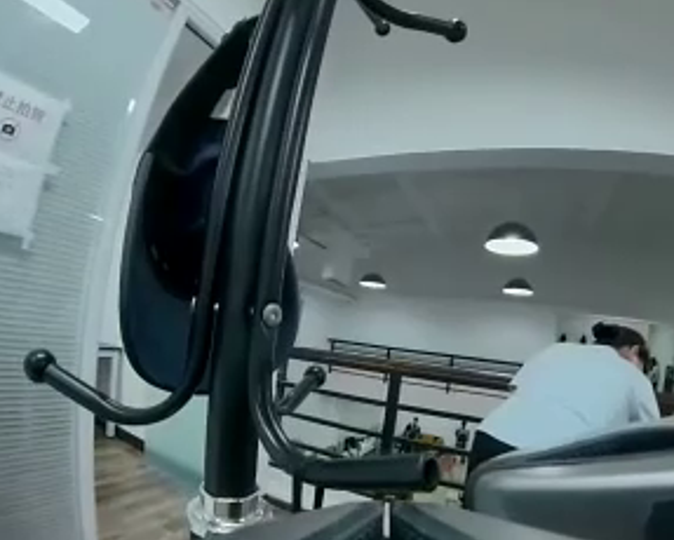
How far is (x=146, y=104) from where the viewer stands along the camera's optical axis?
4.407 ft

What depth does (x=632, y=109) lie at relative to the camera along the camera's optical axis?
1385 millimetres

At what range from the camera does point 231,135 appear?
0.731ft

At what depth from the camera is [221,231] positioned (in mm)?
212

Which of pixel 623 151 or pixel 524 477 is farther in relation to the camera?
pixel 623 151

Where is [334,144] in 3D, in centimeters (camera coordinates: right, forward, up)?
(-2.2, 224.5, 80.7)

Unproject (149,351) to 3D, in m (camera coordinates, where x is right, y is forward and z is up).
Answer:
(-0.106, 0.186, -0.043)

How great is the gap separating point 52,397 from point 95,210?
0.673 metres

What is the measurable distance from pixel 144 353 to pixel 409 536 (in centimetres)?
16.5

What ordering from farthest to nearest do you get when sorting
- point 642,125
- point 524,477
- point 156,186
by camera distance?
point 642,125 > point 156,186 > point 524,477

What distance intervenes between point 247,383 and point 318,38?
23.1 centimetres

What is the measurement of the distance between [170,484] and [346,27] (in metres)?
3.353

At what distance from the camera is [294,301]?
0.879 feet

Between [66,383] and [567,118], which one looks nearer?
[66,383]

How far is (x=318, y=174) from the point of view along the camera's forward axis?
2.443m

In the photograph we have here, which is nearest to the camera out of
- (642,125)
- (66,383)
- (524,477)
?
(524,477)

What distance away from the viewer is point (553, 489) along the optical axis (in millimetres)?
78

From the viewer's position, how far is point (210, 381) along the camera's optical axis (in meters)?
0.197

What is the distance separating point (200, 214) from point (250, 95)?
9.2 cm

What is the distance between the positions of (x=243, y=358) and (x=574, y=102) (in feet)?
6.813

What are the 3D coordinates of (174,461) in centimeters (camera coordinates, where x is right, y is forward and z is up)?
(-115.3, 213.4, -128.3)

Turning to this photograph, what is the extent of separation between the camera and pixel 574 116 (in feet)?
5.038
